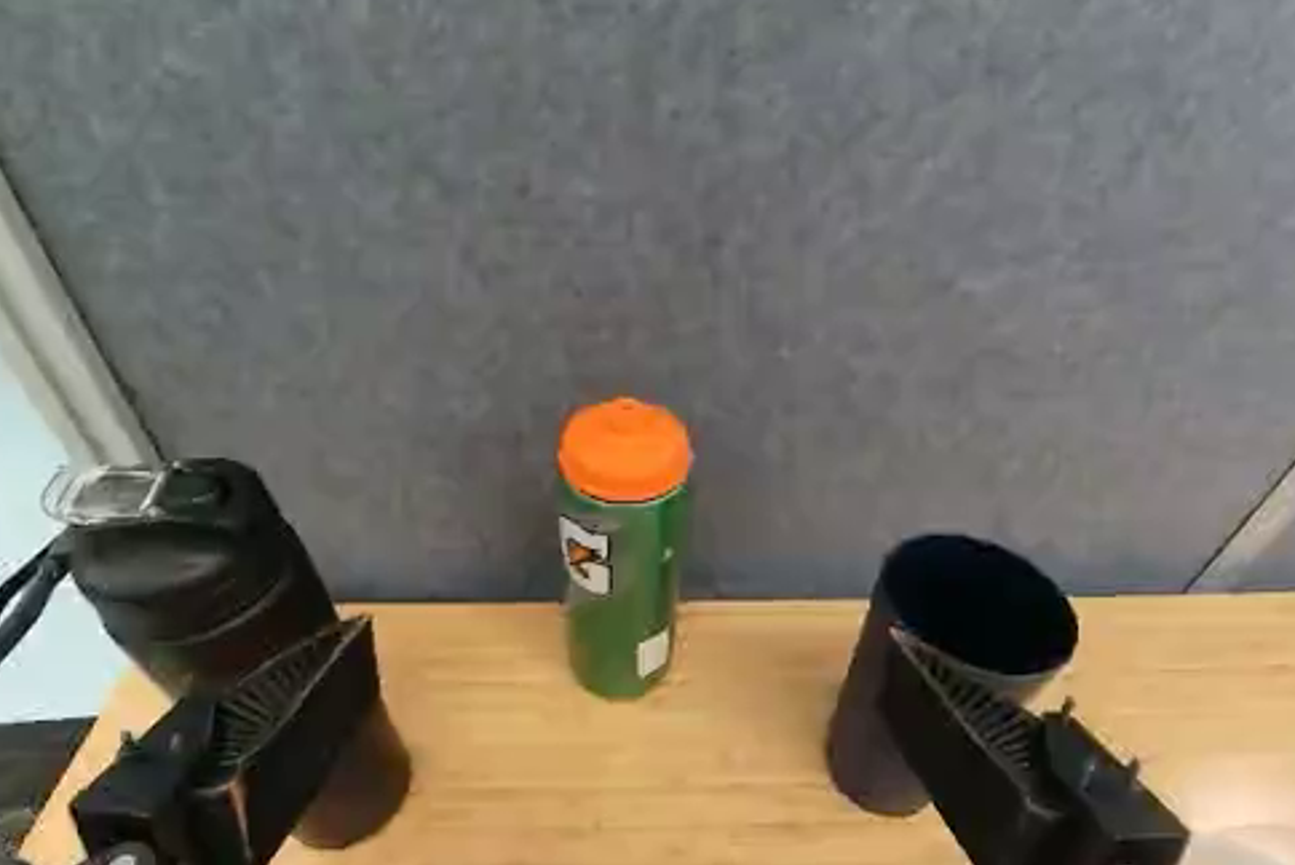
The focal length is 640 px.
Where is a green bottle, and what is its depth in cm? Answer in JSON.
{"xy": [622, 448], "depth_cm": 32.4}
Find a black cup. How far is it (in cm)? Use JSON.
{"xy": [972, 601], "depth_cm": 35.4}
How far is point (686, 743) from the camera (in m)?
0.427
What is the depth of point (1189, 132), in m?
0.325
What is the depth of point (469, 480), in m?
0.458
